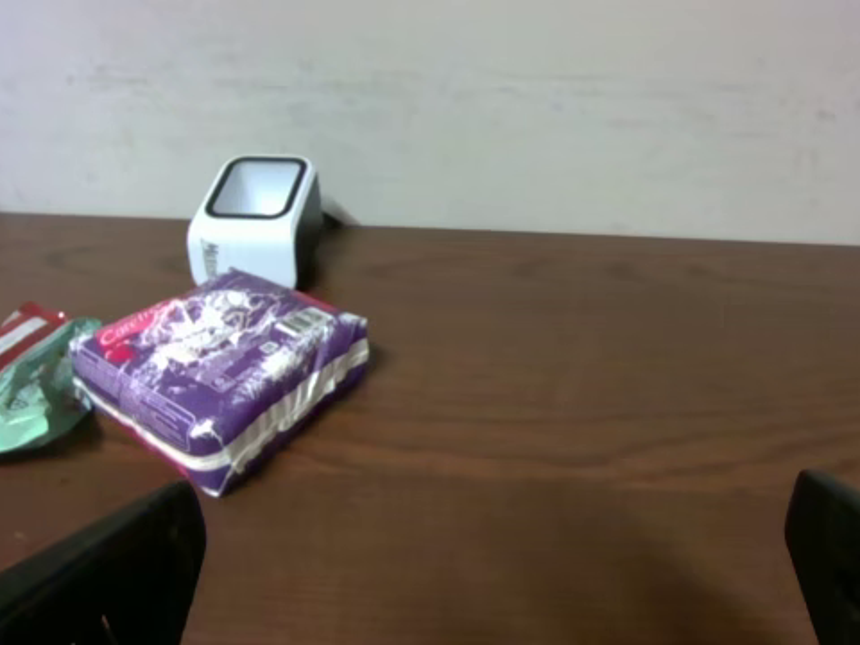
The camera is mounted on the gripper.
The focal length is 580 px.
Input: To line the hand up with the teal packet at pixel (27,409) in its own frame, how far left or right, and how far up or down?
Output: 9.5 in to the left; 3.8 in down
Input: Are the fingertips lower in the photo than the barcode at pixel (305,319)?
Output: Yes
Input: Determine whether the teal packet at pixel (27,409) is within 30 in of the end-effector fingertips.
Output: Yes
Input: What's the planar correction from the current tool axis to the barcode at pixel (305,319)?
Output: 4.3 in to the left; 2.8 in down
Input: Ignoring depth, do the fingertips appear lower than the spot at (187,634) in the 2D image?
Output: No
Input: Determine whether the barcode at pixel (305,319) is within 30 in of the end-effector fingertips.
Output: Yes
